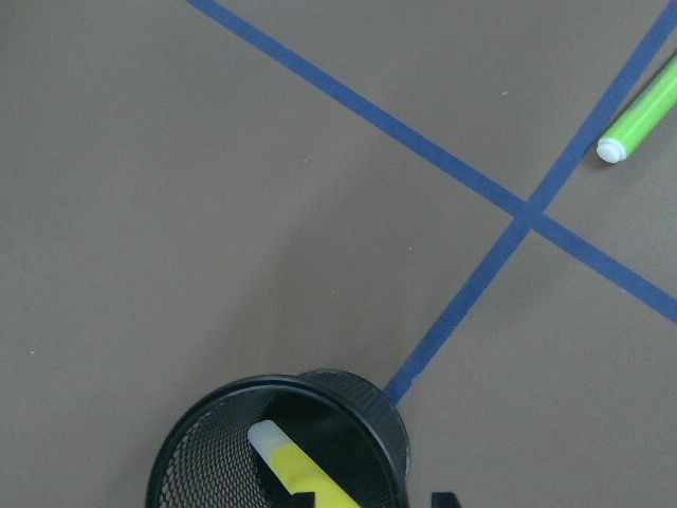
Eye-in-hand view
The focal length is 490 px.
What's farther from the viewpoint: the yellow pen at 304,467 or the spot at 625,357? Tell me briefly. It's the spot at 625,357.
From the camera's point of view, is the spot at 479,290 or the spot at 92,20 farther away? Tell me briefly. The spot at 92,20, by depth.
